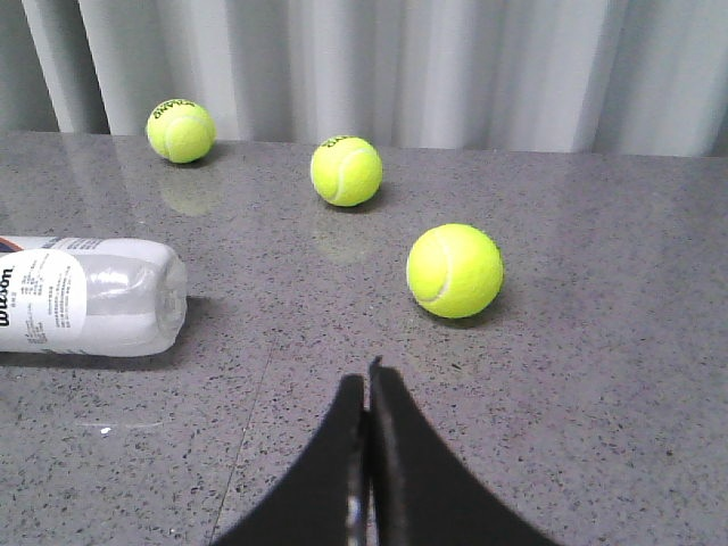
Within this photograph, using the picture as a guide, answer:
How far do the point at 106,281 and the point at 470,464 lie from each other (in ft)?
0.75

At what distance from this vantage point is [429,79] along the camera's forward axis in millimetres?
638

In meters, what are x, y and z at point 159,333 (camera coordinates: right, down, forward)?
(-0.122, 0.045, 0.342)

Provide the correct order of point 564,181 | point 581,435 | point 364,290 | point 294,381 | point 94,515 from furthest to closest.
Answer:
point 564,181
point 364,290
point 294,381
point 581,435
point 94,515

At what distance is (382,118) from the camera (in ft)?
2.22

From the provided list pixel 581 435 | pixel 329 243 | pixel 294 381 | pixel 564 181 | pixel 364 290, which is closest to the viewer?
pixel 581 435

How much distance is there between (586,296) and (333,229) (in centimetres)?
21.8

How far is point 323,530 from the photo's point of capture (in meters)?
0.06

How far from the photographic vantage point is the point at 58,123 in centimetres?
72.0

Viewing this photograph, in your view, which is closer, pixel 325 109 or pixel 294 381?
pixel 294 381

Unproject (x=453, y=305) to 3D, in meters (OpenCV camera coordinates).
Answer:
(0.063, 0.031, 0.377)

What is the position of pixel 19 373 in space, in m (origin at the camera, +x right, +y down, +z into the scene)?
(-0.214, 0.071, 0.355)

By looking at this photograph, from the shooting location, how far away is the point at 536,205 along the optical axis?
21.65 inches

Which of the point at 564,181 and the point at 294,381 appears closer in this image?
the point at 294,381

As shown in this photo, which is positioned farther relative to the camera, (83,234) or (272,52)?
(272,52)

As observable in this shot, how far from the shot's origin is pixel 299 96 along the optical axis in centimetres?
67.0

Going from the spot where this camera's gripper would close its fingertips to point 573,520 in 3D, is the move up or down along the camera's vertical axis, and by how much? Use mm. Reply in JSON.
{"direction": "down", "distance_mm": 96}

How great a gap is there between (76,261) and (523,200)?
40.4 cm

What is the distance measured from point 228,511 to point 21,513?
0.331 ft

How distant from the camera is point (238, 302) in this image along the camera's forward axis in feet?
1.36

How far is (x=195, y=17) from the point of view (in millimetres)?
611

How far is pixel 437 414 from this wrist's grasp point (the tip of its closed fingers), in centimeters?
22.6

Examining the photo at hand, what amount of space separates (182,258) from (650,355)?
35.6cm

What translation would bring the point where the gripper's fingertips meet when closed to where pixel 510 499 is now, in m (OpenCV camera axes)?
(0.073, 0.089, 0.169)

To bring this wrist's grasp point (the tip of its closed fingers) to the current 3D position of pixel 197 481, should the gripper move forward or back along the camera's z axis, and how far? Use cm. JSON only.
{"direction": "forward", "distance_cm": 17.5}

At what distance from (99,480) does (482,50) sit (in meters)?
0.54

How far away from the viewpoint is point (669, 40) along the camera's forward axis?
1.982ft
